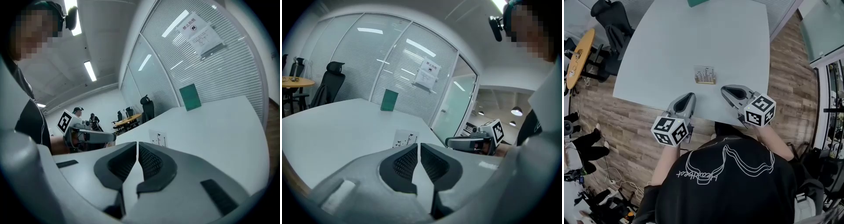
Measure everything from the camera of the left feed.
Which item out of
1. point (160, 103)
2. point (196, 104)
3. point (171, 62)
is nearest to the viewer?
point (196, 104)

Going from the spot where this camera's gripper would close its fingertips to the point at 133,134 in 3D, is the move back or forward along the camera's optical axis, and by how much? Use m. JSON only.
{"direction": "forward", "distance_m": 0.567}

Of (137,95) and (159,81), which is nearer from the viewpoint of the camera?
(159,81)

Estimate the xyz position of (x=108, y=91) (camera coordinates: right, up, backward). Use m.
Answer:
(-1.971, 1.222, -3.903)

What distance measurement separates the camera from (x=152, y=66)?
3.788 ft

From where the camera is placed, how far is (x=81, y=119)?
0.622ft

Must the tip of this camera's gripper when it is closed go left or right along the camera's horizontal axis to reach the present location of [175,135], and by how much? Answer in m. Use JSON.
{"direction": "right", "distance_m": 0.228}

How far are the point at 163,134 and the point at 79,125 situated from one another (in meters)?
0.27

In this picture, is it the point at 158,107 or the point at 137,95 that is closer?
the point at 158,107

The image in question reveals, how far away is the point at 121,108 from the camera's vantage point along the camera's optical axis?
409.0 cm

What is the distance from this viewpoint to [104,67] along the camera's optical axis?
2.90 metres

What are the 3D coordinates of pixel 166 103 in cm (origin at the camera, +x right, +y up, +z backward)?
(53.2, 13.4, -121.9)

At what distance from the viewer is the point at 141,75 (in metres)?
1.59

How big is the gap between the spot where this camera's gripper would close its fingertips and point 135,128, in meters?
0.76

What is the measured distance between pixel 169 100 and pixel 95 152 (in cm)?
124.7

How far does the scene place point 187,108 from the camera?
24.59 inches

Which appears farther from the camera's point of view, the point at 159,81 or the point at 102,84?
the point at 102,84

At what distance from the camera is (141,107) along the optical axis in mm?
2349

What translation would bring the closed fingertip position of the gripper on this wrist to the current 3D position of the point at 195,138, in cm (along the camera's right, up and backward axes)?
(27.8, -8.3, -14.4)

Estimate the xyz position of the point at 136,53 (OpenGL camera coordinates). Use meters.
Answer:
(-0.077, 1.436, -1.386)

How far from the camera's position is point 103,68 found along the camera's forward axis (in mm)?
2962

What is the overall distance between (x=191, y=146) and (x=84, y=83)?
447.6 cm

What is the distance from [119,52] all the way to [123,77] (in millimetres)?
1020

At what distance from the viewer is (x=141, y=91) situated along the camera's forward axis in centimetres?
188.7

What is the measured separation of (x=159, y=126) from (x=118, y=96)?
393.6cm

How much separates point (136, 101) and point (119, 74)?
1697 mm

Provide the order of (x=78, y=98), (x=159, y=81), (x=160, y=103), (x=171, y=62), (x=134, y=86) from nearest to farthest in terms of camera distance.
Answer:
(x=171, y=62)
(x=159, y=81)
(x=160, y=103)
(x=134, y=86)
(x=78, y=98)
